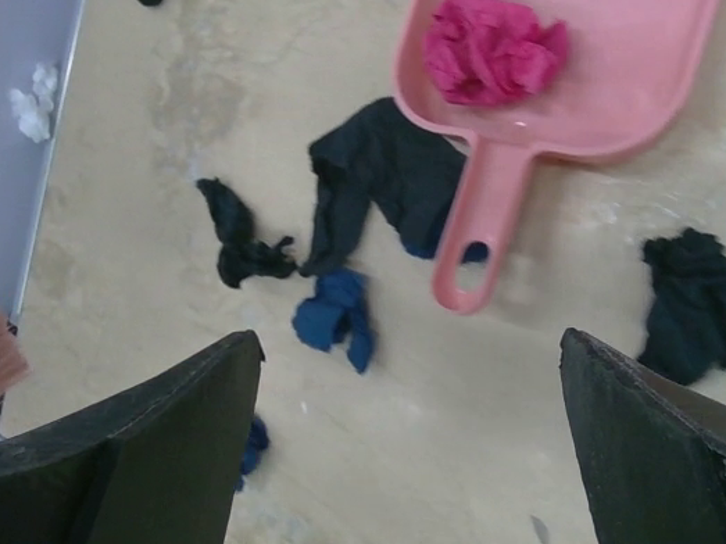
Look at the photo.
Q1. If the robot finishes with the magenta wad and moves on to the pink dustpan, is its sideways motion in the image to the left or right? Format: JSON
A1. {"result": "right"}

Q2. Would pushing the pink dustpan to the right, as seen from the camera, move it toward the magenta wad? Format: JSON
A2. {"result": "no"}

